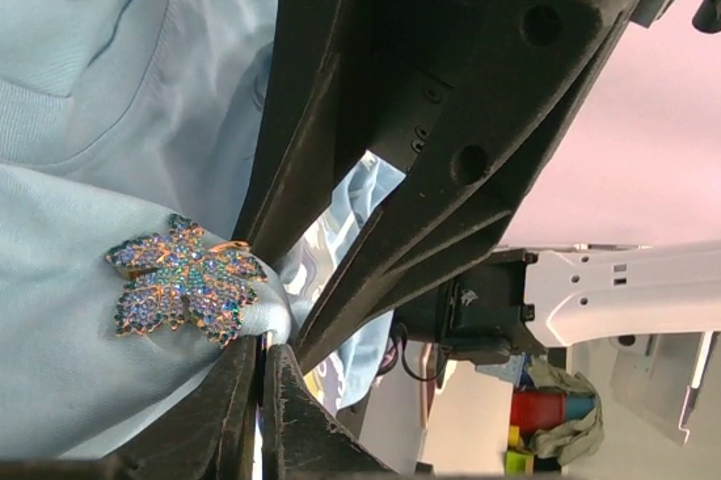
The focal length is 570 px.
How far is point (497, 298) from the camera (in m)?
0.450
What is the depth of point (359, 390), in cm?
49.1
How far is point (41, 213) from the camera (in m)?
0.133
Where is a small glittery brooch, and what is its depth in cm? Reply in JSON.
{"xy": [189, 278], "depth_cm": 14.5}
